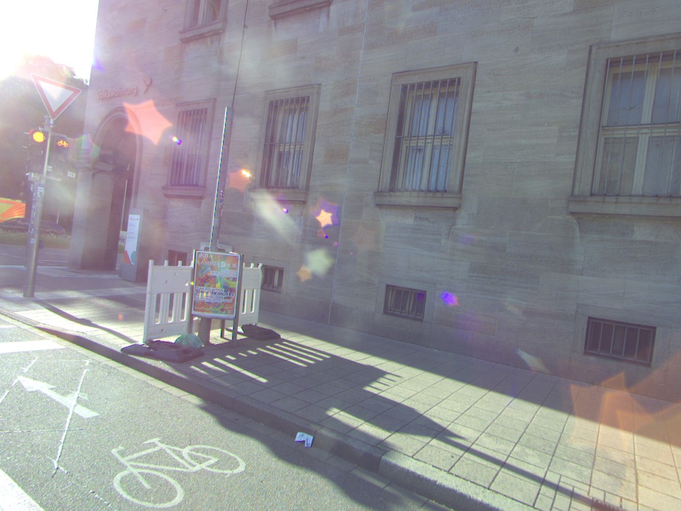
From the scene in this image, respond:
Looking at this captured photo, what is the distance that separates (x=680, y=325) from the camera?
5.21 meters

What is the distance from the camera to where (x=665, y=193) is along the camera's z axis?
5611 millimetres

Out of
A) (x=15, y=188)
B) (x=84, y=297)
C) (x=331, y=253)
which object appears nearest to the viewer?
(x=331, y=253)

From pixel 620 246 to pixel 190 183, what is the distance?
1013cm

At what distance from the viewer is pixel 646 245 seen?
5477 mm

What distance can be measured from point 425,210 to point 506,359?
2.74m

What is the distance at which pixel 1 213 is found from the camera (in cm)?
3222

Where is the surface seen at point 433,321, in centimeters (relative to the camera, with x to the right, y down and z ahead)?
(161, 110, 716)

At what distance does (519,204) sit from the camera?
6.48 meters

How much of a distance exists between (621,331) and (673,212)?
5.54 ft

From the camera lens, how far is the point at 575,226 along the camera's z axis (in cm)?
600

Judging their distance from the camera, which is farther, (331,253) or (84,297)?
(84,297)

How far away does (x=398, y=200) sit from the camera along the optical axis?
7591 mm

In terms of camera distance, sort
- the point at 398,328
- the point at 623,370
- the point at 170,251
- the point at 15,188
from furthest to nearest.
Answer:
the point at 15,188 → the point at 170,251 → the point at 398,328 → the point at 623,370

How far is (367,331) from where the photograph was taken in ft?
25.7

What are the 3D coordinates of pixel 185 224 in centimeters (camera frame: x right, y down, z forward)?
(-401, -77, 1124)

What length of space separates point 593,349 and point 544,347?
669mm

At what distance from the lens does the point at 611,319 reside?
222 inches

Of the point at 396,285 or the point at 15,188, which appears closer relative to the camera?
the point at 396,285

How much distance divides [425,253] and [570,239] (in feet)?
7.57

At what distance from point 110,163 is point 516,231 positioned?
13448 mm

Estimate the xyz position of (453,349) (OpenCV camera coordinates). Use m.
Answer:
(1.90, 1.51, 6.87)

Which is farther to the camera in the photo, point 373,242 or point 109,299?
point 109,299
